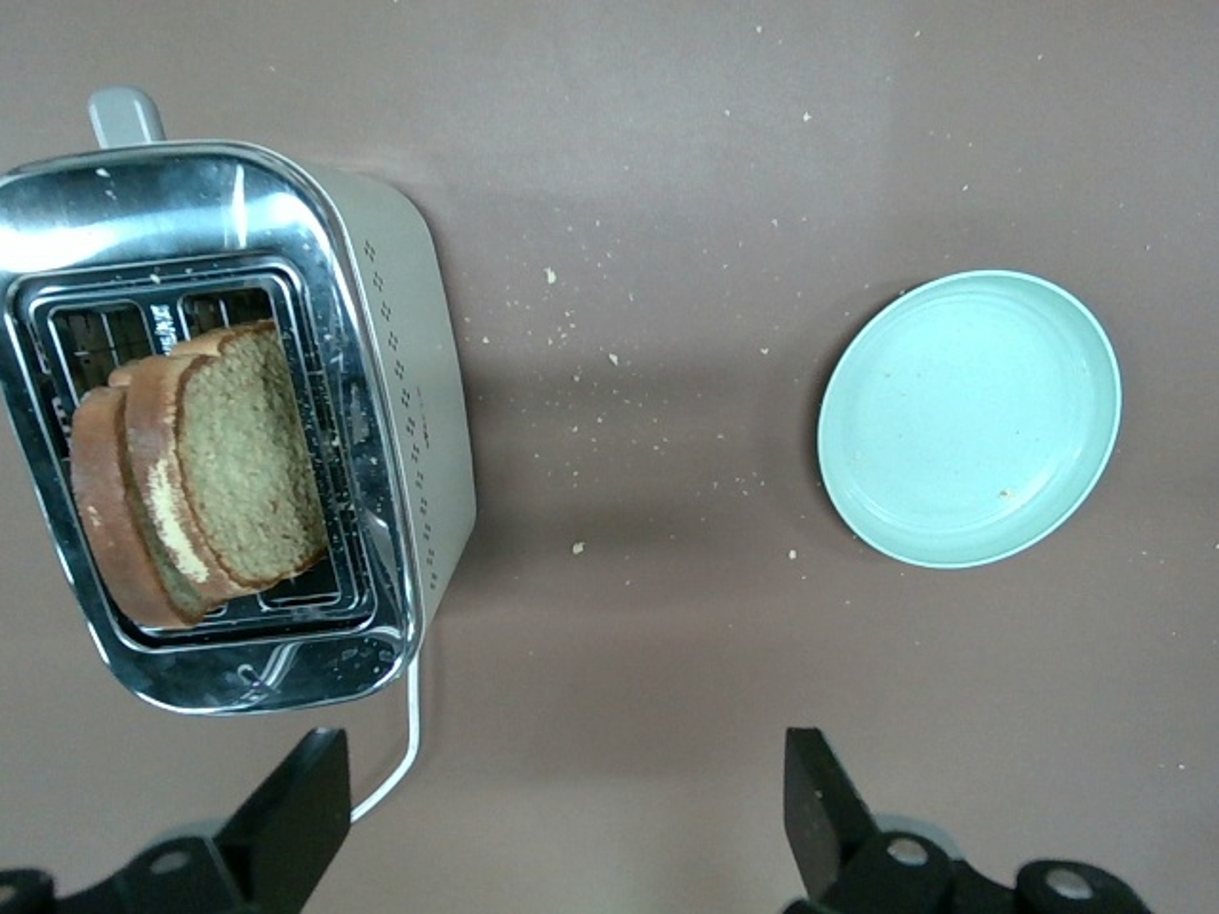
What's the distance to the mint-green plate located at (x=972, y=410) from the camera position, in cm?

about 49 centimeters

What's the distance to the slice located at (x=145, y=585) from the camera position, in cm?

about 27 centimeters

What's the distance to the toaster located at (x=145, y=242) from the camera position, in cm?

about 28 centimeters

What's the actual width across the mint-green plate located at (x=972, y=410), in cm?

about 20 centimeters

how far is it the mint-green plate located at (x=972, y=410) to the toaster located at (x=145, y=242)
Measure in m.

about 0.47 meters

